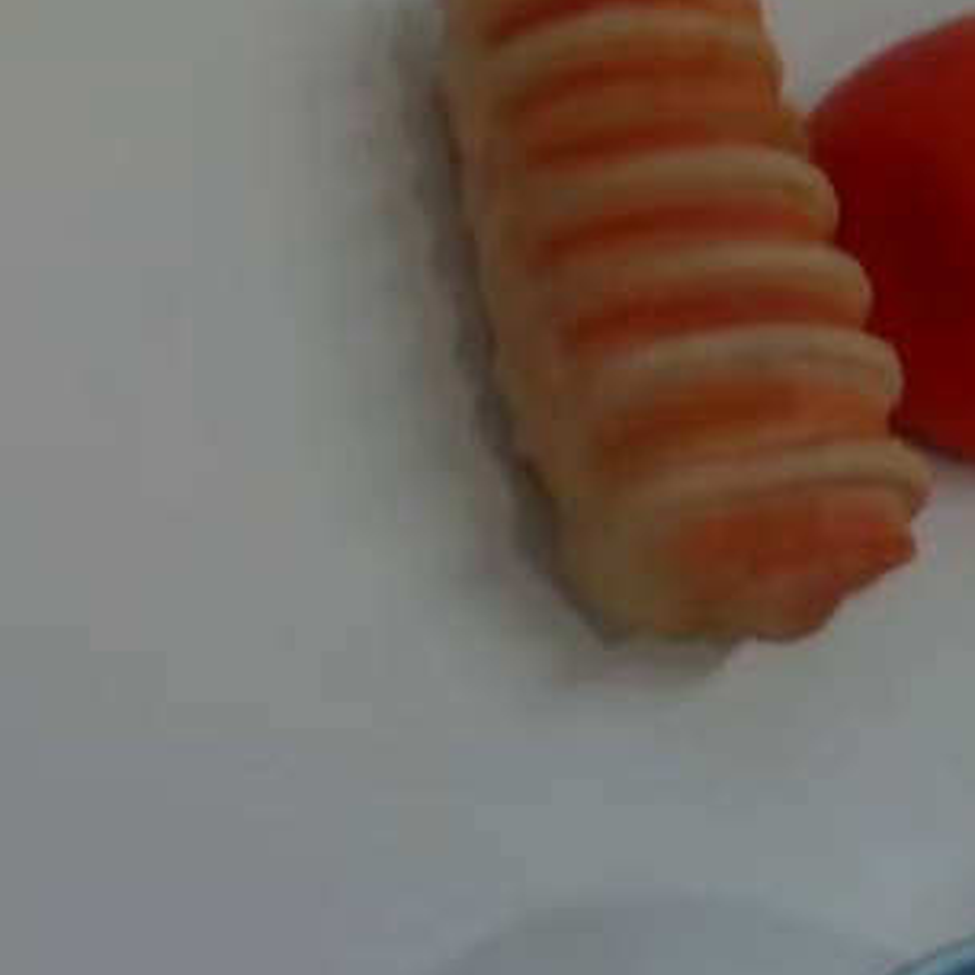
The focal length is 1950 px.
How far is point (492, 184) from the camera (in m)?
0.328
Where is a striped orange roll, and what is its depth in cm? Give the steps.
Location: (697, 383)
Edges: (496, 323), (835, 204)
Apparent size = sqrt((835 - 496)**2 + (323 - 204)**2) = 359 px
True size ~ 6.0 cm
Depth = focal length * true size / apparent size = 1950 * 6.0 / 359 = 32.6 cm
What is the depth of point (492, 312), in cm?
32.9
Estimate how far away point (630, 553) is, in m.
0.298
